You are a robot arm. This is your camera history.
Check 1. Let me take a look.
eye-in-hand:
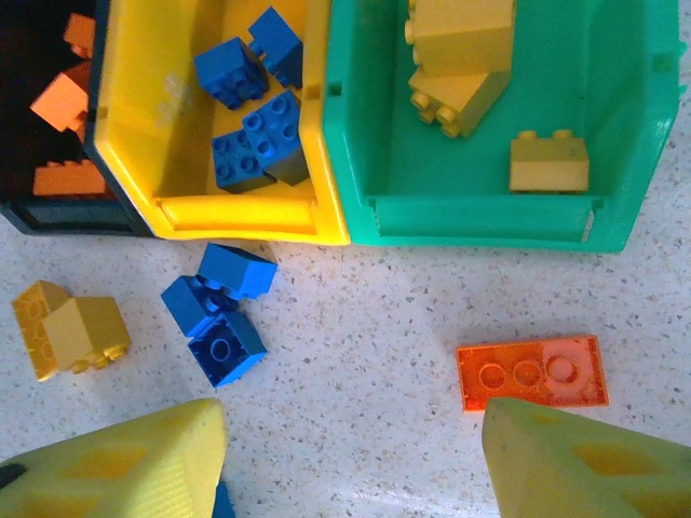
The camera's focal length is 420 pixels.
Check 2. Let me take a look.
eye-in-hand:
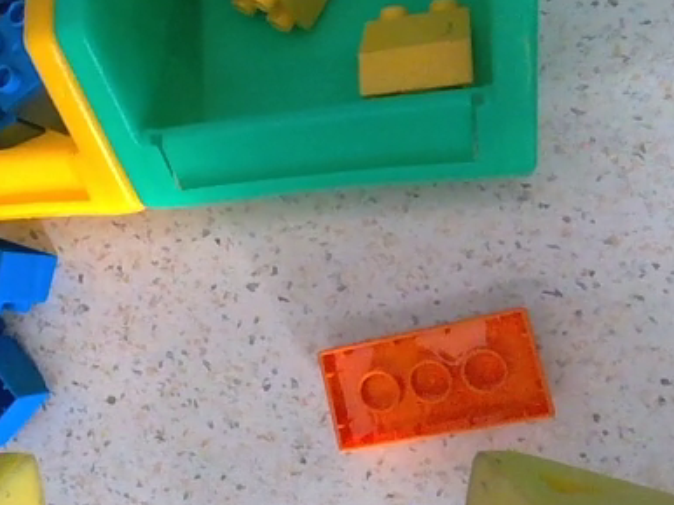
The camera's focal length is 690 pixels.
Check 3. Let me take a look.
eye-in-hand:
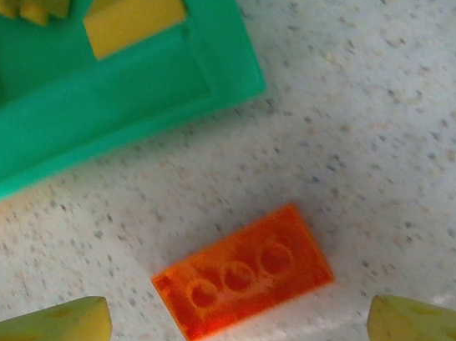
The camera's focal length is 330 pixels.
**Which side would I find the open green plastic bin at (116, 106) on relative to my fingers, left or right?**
left

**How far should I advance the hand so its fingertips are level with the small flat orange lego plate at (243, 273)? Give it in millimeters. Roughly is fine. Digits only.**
29

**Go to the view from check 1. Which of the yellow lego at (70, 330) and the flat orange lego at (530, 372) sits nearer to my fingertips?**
flat orange lego

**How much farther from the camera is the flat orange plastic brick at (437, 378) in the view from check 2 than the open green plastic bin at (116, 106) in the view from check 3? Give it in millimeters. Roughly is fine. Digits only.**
112

